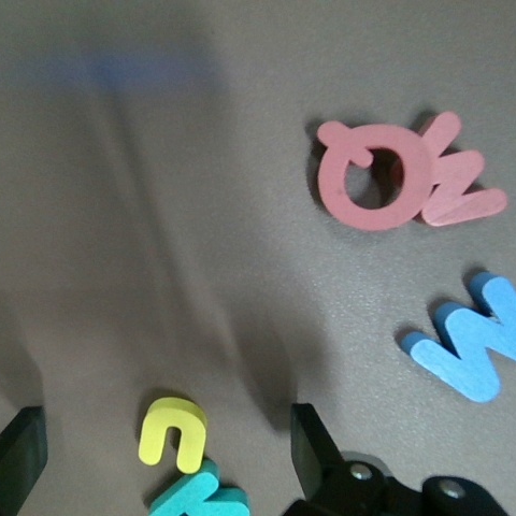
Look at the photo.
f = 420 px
Prompt: How far left or right of the fingertips is the teal letter near (201, 495) (centimeters)? Reply in plain English.
Response: Probably 1.2 centimetres right.

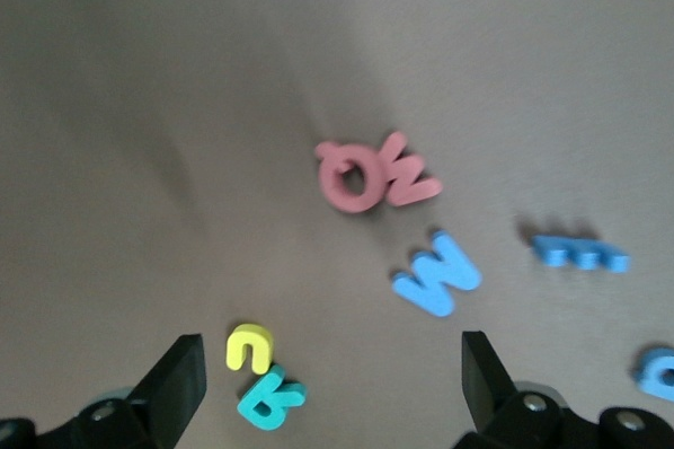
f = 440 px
Prompt: How far left or right of the fingertips is the letters near (434, 274) (centimeters)? Reply in plain English.
Response: Probably 4.6 centimetres right.

